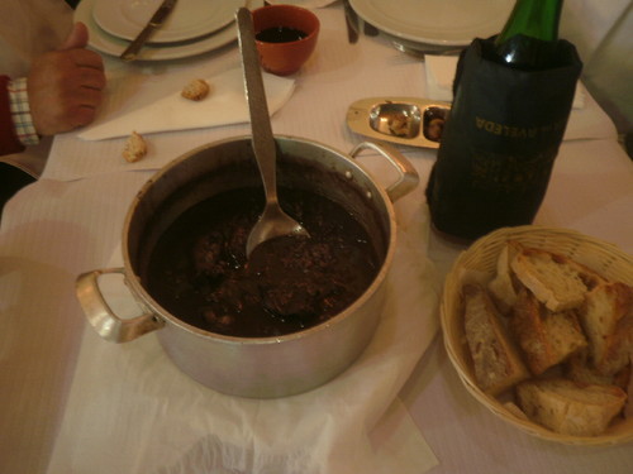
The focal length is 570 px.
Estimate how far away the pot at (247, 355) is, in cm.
49.9
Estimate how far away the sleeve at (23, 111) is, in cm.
62.8
